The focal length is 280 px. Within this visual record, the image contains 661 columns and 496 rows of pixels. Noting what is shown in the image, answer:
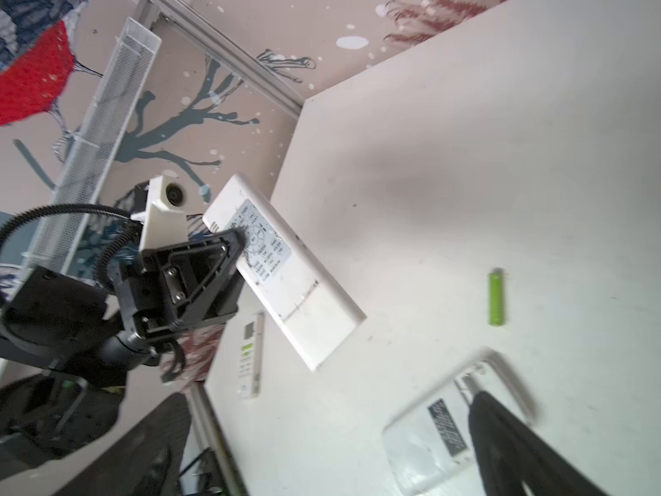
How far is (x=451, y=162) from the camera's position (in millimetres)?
332

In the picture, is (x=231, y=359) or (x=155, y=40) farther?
(x=231, y=359)

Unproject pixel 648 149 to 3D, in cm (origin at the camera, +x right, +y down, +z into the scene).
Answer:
(23.3, -6.8, 20.6)

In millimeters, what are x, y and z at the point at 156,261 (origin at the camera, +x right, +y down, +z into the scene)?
(-142, 10, 233)

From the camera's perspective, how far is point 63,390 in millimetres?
251

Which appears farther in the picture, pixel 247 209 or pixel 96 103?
pixel 96 103

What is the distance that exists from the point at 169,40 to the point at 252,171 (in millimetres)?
301

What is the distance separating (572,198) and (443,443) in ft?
0.716

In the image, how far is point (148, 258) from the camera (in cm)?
23.3

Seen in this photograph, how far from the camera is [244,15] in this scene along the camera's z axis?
21.76 inches

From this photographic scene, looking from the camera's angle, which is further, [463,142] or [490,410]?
[463,142]

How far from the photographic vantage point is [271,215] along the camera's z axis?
22.1 centimetres

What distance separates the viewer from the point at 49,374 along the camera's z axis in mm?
248

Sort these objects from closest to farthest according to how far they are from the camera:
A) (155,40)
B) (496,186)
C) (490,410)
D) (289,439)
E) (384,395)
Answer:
(490,410), (496,186), (384,395), (289,439), (155,40)

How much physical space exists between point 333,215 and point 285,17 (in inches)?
14.22

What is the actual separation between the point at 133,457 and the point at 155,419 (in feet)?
0.035

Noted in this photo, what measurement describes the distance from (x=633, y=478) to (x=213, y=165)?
76.1 cm

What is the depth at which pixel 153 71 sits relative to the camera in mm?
589

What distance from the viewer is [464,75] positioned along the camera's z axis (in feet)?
1.162

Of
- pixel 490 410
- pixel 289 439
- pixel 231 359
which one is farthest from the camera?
pixel 231 359

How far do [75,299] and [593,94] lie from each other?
48.3 centimetres

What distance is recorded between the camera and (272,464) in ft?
1.368

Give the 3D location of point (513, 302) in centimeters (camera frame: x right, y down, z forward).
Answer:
(15.8, 4.4, 24.5)
